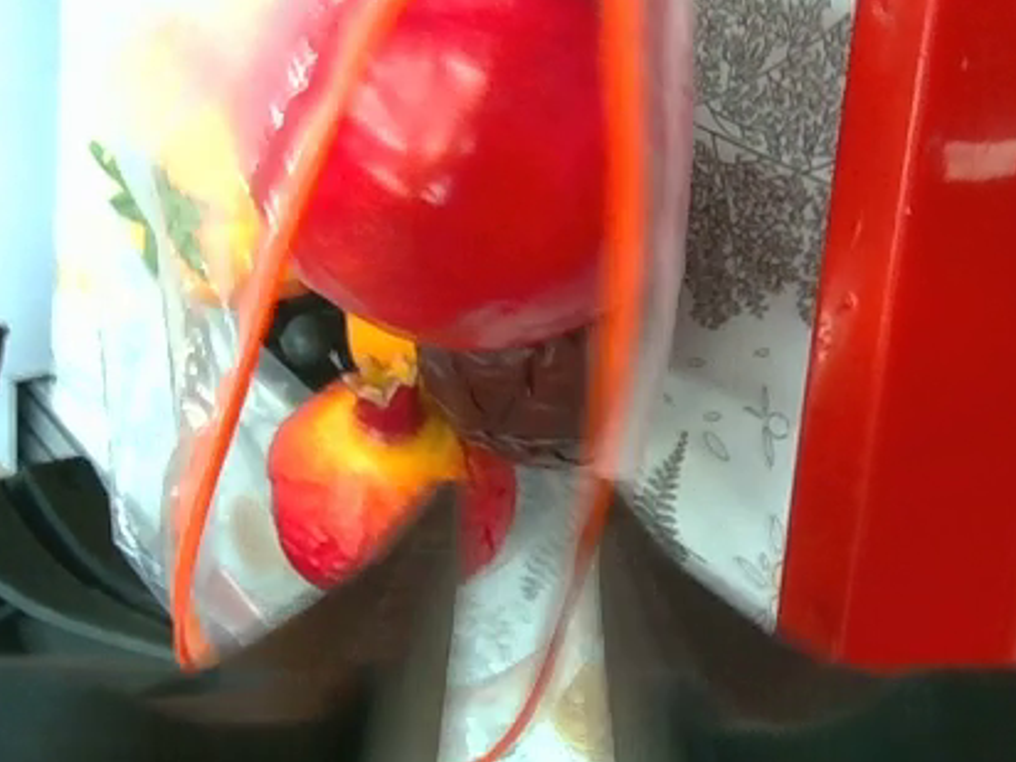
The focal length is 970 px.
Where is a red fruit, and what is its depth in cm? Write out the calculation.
Location: (450, 230)
Opposite edges: (350, 98), (604, 151)
Size in pixels = sqrt((604 - 350)^2 + (151 - 98)^2) = 259 px
Real size: about 3.9 cm
Distance from the camera = focal length * real size / size in pixels = 970 * 3.9 / 259 = 14.6 cm
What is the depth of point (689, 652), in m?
0.08
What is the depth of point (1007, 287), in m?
0.17
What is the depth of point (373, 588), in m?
0.10
